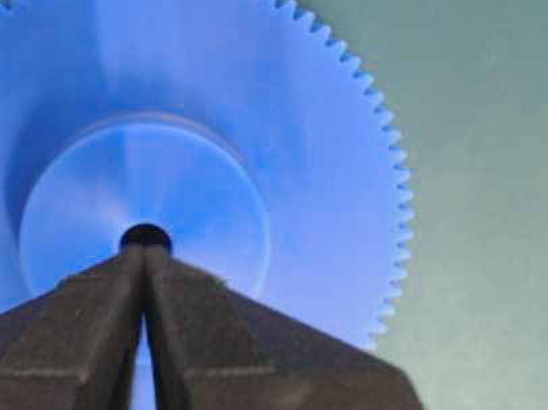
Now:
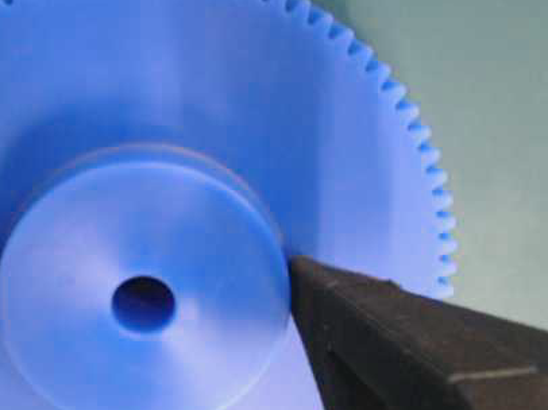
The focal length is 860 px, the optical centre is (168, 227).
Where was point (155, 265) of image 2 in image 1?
[155, 213]
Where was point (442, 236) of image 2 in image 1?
[399, 187]
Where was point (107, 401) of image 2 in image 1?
hidden
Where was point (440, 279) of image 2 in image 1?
[399, 225]
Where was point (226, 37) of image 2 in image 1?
[208, 21]
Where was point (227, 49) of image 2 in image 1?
[209, 31]
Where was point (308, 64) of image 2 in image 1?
[277, 41]
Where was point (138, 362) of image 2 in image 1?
hidden
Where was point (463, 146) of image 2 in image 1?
[415, 112]
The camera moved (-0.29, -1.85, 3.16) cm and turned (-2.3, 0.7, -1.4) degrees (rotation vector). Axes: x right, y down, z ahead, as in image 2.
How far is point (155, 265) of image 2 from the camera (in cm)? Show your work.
Same point in image 1: (155, 213)
Lens distortion: small
Without the rotation = (155, 213) rotated by (2.3, -0.7, 1.4) degrees = (145, 178)
Disparity in y = 178 - 265 = -87 px
Pixels from centre = 178 - 227 = -49 px
Depth = (focal length * move down - pixels from centre * move ahead) / disparity = (860 * (-1.85) - (-49) * 3.16) / (-87) = (-1591 - (-154.84)) / (-87) = -1436.16 / (-87) = 16.5 cm
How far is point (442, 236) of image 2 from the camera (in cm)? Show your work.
Same point in image 1: (399, 187)
Lens distortion: small
Without the rotation = (399, 187) rotated by (2.3, -0.7, 1.4) degrees = (390, 158)
Disparity in y = 158 - 236 = -78 px
Pixels from centre = 158 - 227 = -69 px
Depth = (focal length * move down - pixels from centre * move ahead) / disparity = (860 * (-1.85) - (-69) * 3.16) / (-78) = (-1591 - (-218.04)) / (-78) = -1372.96 / (-78) = 17.6 cm
